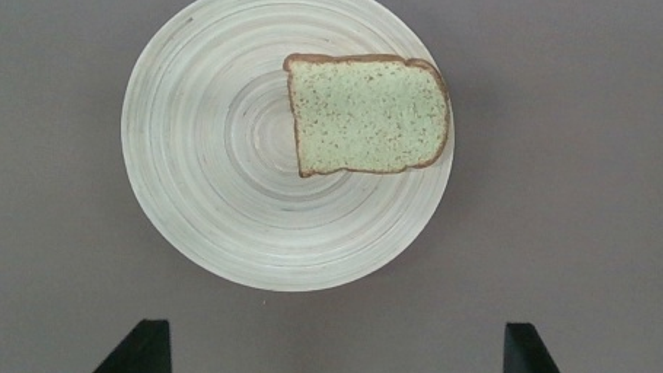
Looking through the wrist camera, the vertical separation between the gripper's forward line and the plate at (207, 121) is 2.9 centimeters up.
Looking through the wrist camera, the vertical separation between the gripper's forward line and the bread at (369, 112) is 3.9 centimeters up.
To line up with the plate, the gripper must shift left.
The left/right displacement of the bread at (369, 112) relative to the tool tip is 0.4 centimeters right.
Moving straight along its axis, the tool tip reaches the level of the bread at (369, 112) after 34.6 centimeters.
